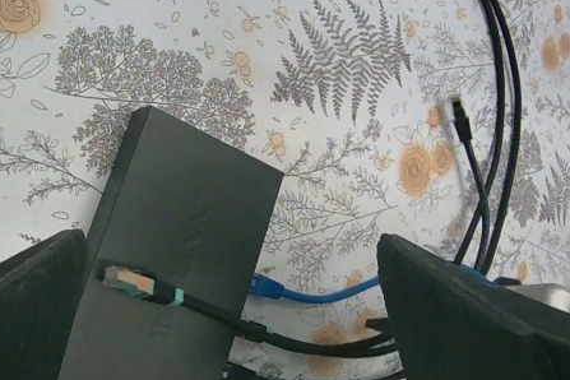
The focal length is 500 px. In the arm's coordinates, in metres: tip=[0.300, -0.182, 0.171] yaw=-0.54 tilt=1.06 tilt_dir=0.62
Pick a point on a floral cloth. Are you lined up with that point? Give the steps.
Floral cloth: at (300, 23)
Spot straight below the gripper: (72, 228)
Offset right in the picture ≈ 0.157 m
Offset up in the picture ≈ 0.145 m
Picture right, in the arm's axes = (cos(yaw), sin(yaw)) = (cos(-0.54), sin(-0.54)) = (0.858, -0.514)
Picture up, in the arm's axes = (-sin(yaw), cos(yaw)) = (0.514, 0.858)
Move = offset right × picture right + offset up × picture up = 0.157 × (0.858, -0.514) + 0.145 × (0.514, 0.858) = (0.209, 0.044) m
New position = tip + move = (0.300, -0.182) + (0.209, 0.044) = (0.509, -0.138) m
Distance to move = √(0.209² + 0.044²) = 0.214 m
Lined up (within 0.02 m)? 0.214 ≥ 0.02, so no
